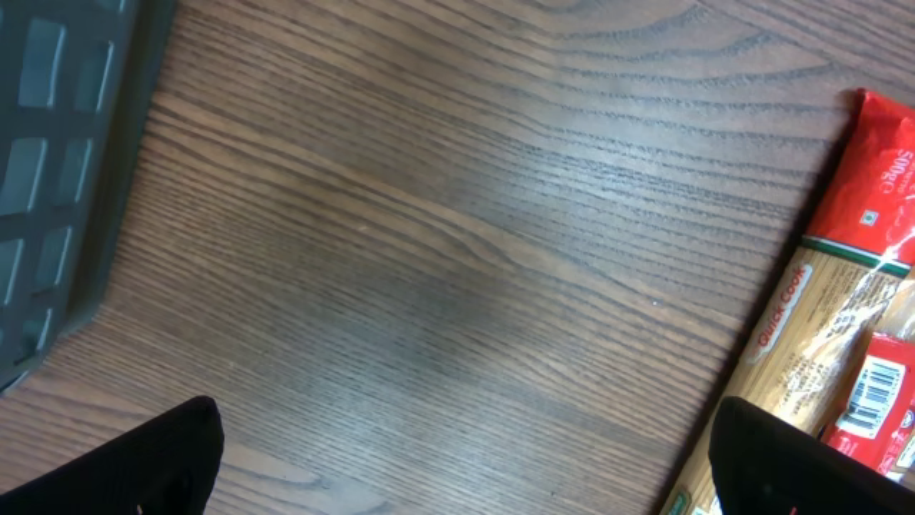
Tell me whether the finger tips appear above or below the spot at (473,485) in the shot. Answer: above
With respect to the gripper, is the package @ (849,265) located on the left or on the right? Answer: right
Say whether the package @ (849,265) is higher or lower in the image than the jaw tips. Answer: higher
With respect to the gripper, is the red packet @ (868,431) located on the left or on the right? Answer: right
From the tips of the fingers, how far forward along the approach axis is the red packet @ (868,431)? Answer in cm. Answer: 6.8 centimetres
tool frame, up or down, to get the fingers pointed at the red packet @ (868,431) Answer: down
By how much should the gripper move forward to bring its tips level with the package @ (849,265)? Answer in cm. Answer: 10.5 centimetres
